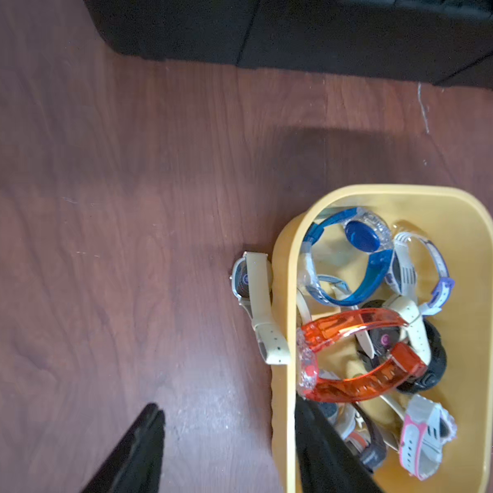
Q: Does the end effector have to travel left to line up with the translucent blue watch at pixel column 368, row 233?
A: No
Q: Along the approach direction, how far is the translucent blue watch at pixel column 368, row 233 past the fingertips, in centimeters?
A: 14.0 cm
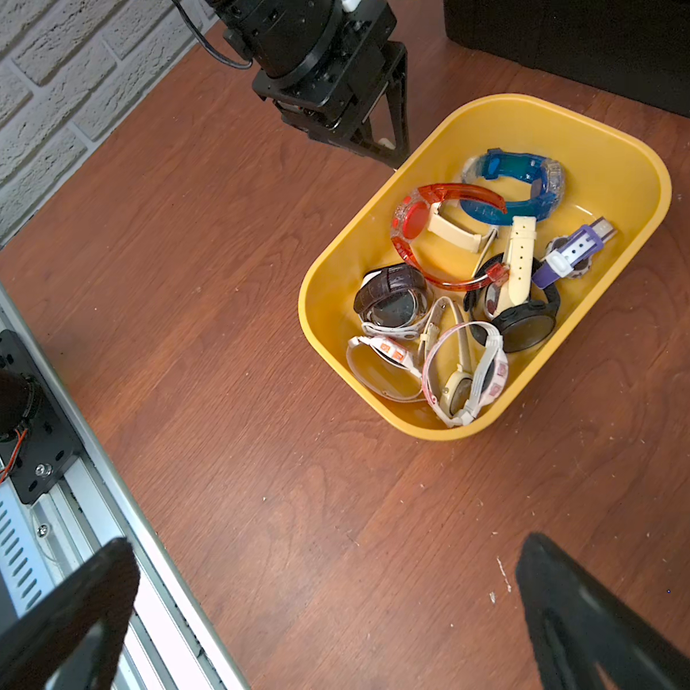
Q: Does the end effector have to travel left to line up with the storage box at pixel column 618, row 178?
A: No
Q: Along the approach direction, how far is the storage box past the fingertips, in centimeters?
A: 23.8 cm
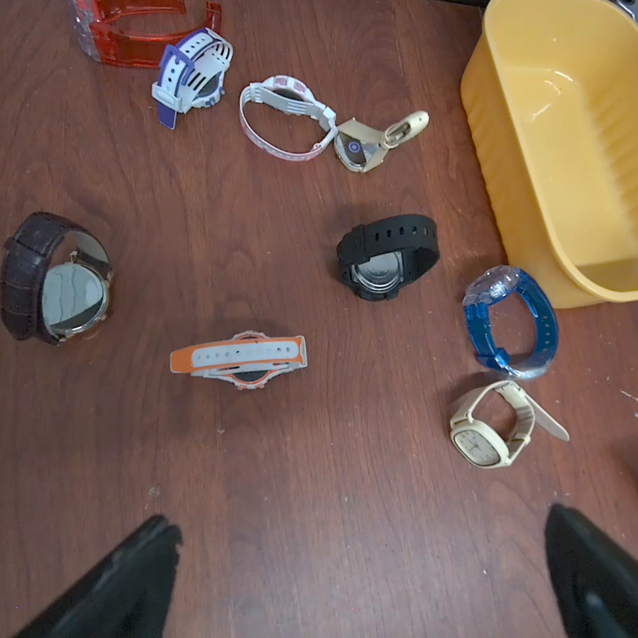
Q: Does the end effector have to travel left to line up with the beige square-faced watch at pixel column 492, row 453?
A: No
Q: Along the approach direction, how far is the beige square-faced watch at pixel column 492, row 453 past the fingertips, in centimeters?
A: 12.0 cm
